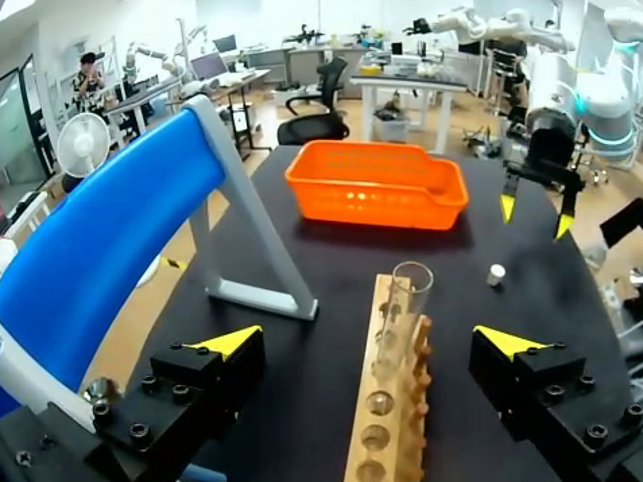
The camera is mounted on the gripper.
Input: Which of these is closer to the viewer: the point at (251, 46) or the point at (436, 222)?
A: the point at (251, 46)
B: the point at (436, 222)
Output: B
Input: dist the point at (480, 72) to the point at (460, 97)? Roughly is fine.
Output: 2 ft.
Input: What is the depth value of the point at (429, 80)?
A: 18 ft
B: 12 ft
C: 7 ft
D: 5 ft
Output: D
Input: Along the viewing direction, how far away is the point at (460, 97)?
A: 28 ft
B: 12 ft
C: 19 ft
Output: B
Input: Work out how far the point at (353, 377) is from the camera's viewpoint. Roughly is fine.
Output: 1 ft.
